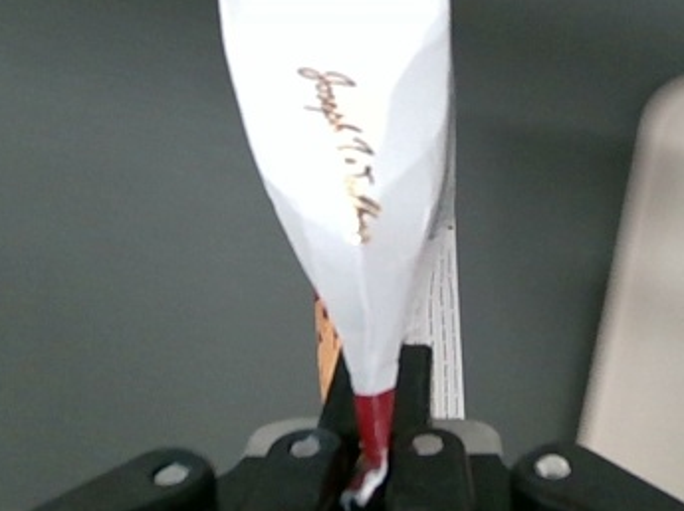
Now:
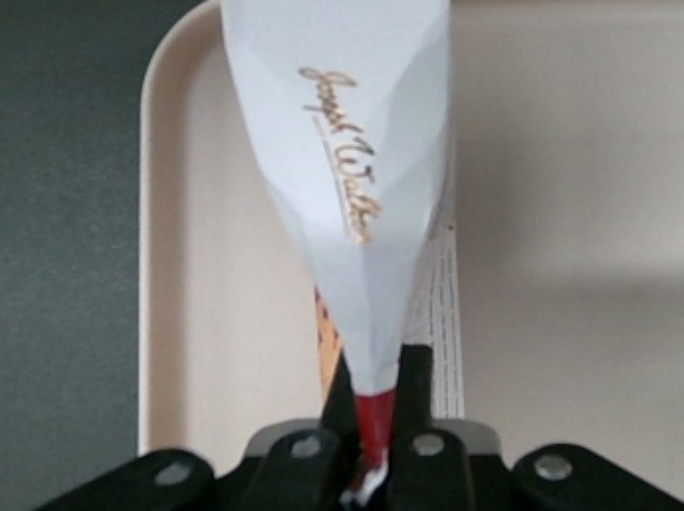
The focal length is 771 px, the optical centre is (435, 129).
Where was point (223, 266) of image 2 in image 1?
[653, 215]
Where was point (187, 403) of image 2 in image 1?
[621, 280]
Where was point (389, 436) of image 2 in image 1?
on the gripper
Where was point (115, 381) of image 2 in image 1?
[585, 259]
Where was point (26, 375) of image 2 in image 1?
[540, 245]
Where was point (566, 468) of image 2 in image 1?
on the gripper
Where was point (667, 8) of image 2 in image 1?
out of view
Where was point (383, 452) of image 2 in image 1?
on the gripper
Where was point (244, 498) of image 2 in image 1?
on the gripper
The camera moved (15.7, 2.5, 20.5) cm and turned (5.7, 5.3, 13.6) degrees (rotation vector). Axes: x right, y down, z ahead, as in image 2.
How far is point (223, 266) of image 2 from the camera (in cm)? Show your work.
In image 1: (653, 215)
Lens distortion: small
Corrected for the turn = (653, 215) rotated by (-5.7, -5.3, -13.6) degrees = (603, 245)
Parallax in x = 603 - 223 = 380 px
Pixels from centre = 603 - 435 = 168 px
Depth = (focal length · move right - pixels from centre · move ahead) / parallax = (771 · 15.7 - 168 · 20.5) / 380 = (12104.7 - 3444) / 380 = 8660.7 / 380 = 22.8 cm
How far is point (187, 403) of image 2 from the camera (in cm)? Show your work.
In image 1: (621, 280)
Lens distortion: small
Corrected for the turn = (621, 280) rotated by (-5.7, -5.3, -13.6) degrees = (590, 317)
Parallax in x = 590 - 187 = 403 px
Pixels from centre = 590 - 435 = 155 px
Depth = (focal length · move right - pixels from centre · move ahead) / parallax = (771 · 15.7 - 155 · 20.5) / 403 = (12104.7 - 3177.5) / 403 = 8927.2 / 403 = 22.2 cm
